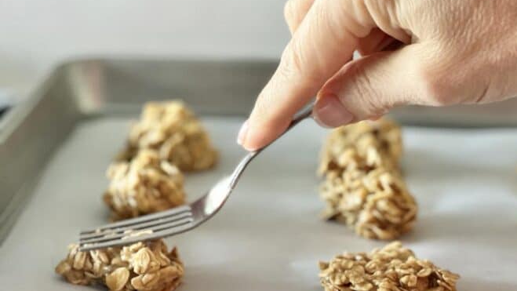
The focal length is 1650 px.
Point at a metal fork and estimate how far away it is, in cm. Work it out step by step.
Pixel: (176, 214)
Endpoints: (80, 249), (311, 109)
Size in pixels = √((311 − 80)² + (249 − 109)²) = 270 px
Actual size ≈ 11.5 cm
Depth = focal length × actual size ÷ size in pixels = 1650 × 11.5 ÷ 270 = 70.3 cm
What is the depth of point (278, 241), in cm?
72.9
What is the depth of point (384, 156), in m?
0.783
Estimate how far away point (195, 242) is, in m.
0.726
